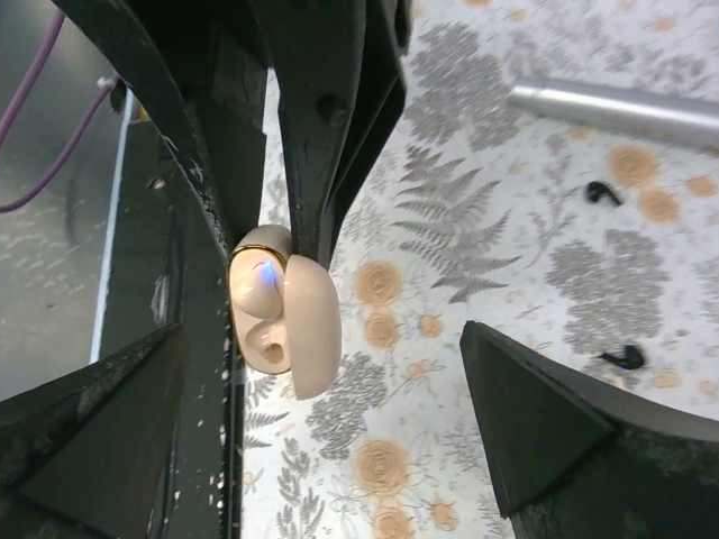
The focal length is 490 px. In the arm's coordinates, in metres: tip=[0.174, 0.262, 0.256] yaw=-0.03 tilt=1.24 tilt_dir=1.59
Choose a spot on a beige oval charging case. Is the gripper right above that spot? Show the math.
Beige oval charging case: at (284, 298)
Where the gripper would land: (325, 335)
Gap right in the picture ≈ -0.011 m
Gap up in the picture ≈ 0.012 m
Picture right, in the arm's axes = (cos(yaw), sin(yaw)) = (cos(-0.03), sin(-0.03)) = (1.000, -0.030)
Picture up, in the arm's axes = (-sin(yaw), cos(yaw)) = (0.030, 1.000)
Move = gap right × picture right + gap up × picture up = -0.011 × (1.000, -0.030) + 0.012 × (0.030, 1.000) = (-0.011, 0.012) m
Target = tip + move = (0.174, 0.262) + (-0.011, 0.012) = (0.163, 0.274) m
Length of the move = √((-0.011)² + 0.012²) = 0.016 m
Lined up (within 0.02 m)? 0.016 < 0.02, so yes
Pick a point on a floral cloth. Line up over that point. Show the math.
Floral cloth: at (475, 240)
Where the gripper would land: (325, 335)
Gap right in the picture ≈ 0.089 m
Gap up in the picture ≈ 0.137 m
Picture right, in the arm's axes = (cos(yaw), sin(yaw)) = (cos(-0.03), sin(-0.03)) = (1.000, -0.030)
Picture up, in the arm's axes = (-sin(yaw), cos(yaw)) = (0.030, 1.000)
Move = gap right × picture right + gap up × picture up = 0.089 × (1.000, -0.030) + 0.137 × (0.030, 1.000) = (0.093, 0.134) m
Target = tip + move = (0.174, 0.262) + (0.093, 0.134) = (0.267, 0.396) m
Length of the move = √(0.093² + 0.134²) = 0.163 m
Lined up before the move (within 0.02 m)? 0.163 ≥ 0.02, so no
